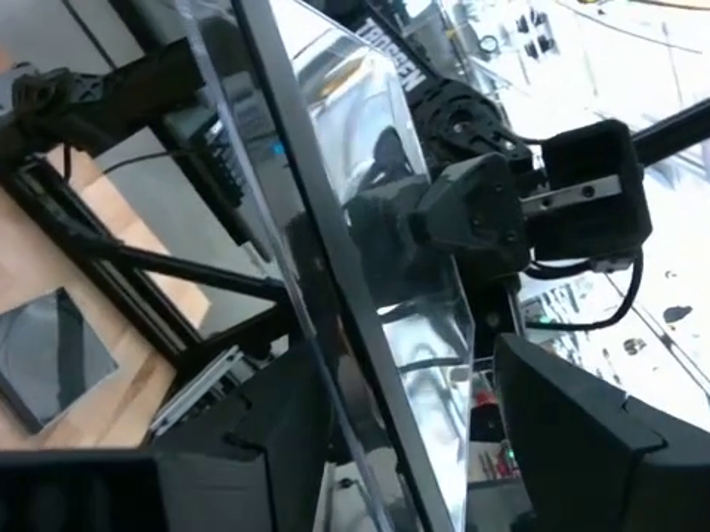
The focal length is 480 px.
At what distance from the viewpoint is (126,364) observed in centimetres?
63.2

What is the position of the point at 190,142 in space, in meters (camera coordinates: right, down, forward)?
(-0.309, -0.232, 0.914)

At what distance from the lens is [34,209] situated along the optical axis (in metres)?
0.597

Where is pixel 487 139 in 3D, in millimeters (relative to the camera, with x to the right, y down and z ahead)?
(89, -85, 318)

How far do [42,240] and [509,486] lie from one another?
2.766 metres

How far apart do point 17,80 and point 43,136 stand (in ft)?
0.205

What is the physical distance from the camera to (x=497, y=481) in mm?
2753

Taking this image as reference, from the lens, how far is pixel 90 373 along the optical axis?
0.572 m

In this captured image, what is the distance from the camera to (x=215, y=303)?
2.855 feet

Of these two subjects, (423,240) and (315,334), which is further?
(423,240)

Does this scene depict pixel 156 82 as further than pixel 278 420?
Yes

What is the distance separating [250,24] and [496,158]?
163mm

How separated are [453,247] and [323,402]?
0.119 m

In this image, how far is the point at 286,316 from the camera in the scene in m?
0.660

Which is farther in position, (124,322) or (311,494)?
(124,322)

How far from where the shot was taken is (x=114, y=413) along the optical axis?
58.4cm

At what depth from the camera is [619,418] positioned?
0.065m

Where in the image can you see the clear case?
(343,266)
